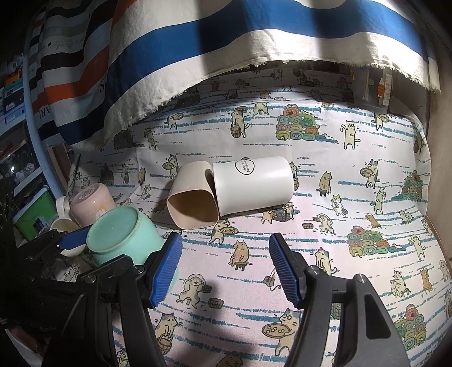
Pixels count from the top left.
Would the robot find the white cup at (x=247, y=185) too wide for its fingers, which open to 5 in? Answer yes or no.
No.

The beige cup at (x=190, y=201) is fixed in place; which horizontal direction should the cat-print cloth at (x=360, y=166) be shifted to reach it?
left

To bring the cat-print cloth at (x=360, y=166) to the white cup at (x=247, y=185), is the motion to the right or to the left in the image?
left

